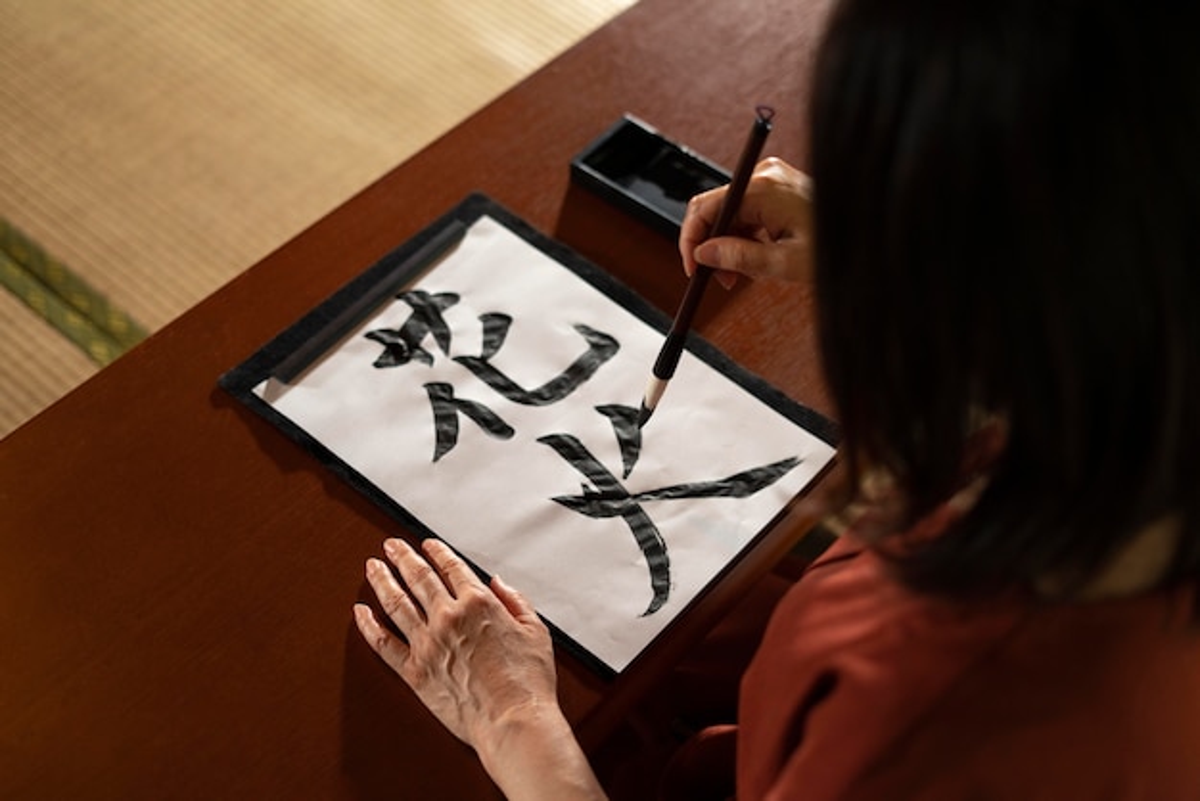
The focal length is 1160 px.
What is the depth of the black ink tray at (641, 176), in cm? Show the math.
Edge pixels: (574, 157), (682, 221)
Real size ~ 11.0 cm
Size in pixels = sqrt((682 - 574)**2 + (221 - 157)**2) = 126 px
Depth = focal length * real size / size in pixels = 1160 * 11.0 / 126 = 101.3 cm
